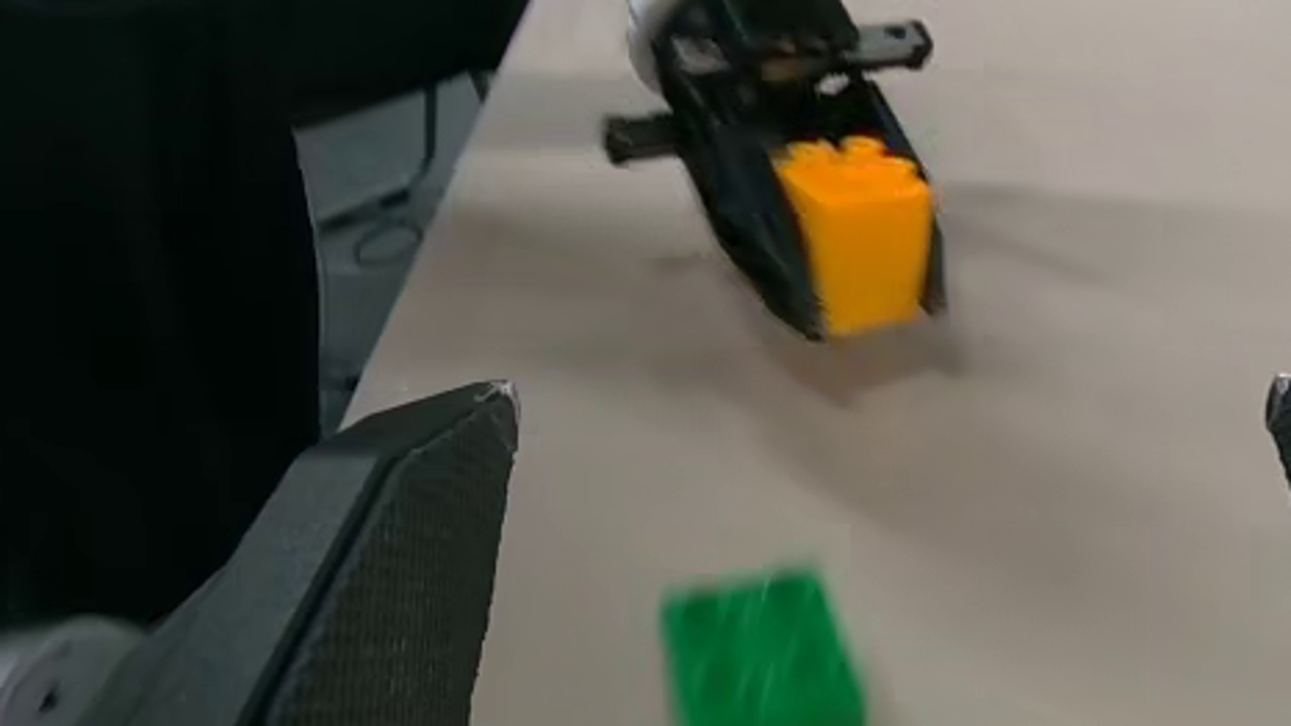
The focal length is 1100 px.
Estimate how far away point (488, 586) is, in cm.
9.1
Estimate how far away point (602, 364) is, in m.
0.30
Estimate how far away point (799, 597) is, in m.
0.19
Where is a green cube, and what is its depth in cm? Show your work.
Pixel: (766, 688)
Edge pixels: (678, 720), (861, 686)
Size in pixels = sqrt((861 - 678)^2 + (720 - 686)^2) = 186 px
Real size: about 3.0 cm
Distance = focal length * real size / size in pixels = 1100 * 3.0 / 186 = 17.7 cm
